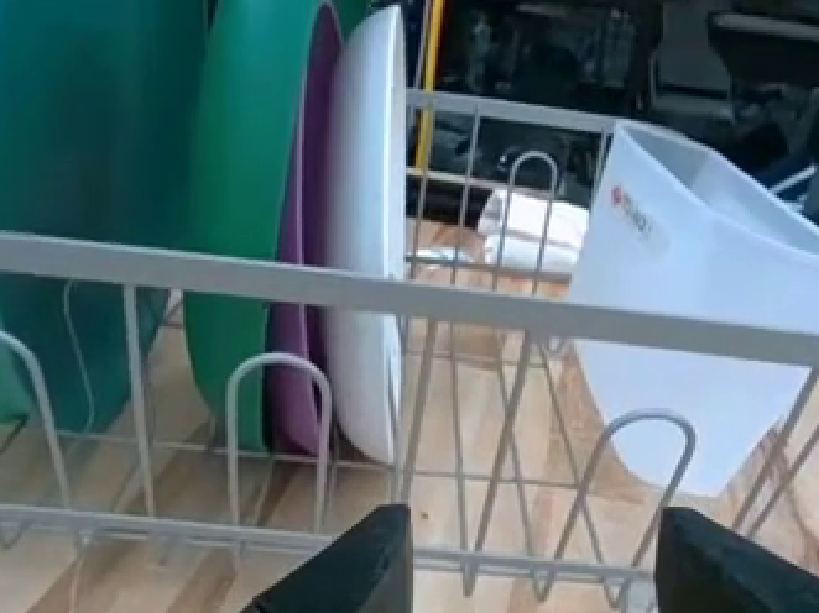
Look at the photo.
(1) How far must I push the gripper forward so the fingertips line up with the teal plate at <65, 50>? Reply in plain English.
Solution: Projected onto the approach axis, the distance from the fingertips to the teal plate at <65, 50> comes to 20 cm.
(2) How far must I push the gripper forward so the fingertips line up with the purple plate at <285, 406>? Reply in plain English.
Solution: Projected onto the approach axis, the distance from the fingertips to the purple plate at <285, 406> comes to 19 cm.
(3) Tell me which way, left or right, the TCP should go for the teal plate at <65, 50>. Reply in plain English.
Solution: Relative to my fingers, the teal plate at <65, 50> is on my left.
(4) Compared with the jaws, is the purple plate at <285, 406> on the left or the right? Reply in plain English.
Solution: To center on the purple plate at <285, 406>, the arm must translate left.
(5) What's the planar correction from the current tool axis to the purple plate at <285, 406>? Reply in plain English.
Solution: In the gripper's frame, pointing the fingers straight at the purple plate at <285, 406> calls for a shift of 7 cm to the left and 5 cm down.
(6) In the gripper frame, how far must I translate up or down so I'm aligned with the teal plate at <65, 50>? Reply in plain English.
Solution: In the gripper's frame, the vertical correction needed to align with the teal plate at <65, 50> is 8 cm up.
